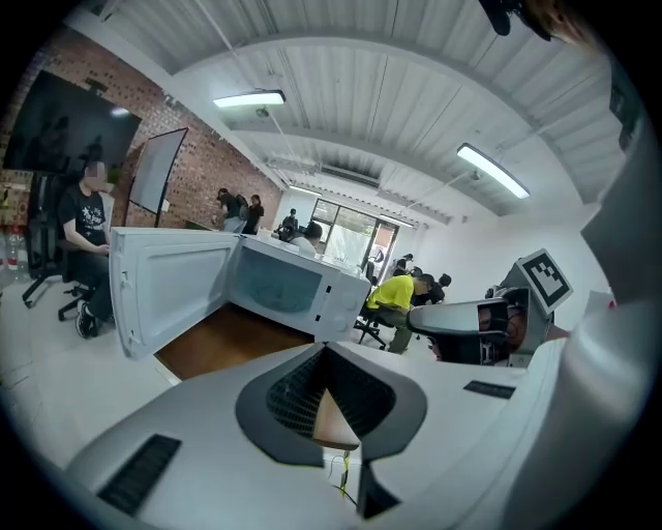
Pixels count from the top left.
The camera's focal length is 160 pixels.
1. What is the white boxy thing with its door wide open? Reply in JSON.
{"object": "microwave"}
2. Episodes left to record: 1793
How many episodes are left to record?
There are 1793 episodes left to record.
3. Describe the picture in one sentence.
A fisheye view from a gripper shows an open white microwave on a brown surface, with several people in a bright room with a brick wall behind it.
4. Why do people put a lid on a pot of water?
So it boils faster
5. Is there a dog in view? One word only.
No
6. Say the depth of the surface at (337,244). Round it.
Approximately 5.0m.
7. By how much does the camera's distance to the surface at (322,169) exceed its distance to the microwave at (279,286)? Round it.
Approximately 2.9m.
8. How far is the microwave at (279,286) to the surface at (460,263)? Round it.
Approximately 4.3m.
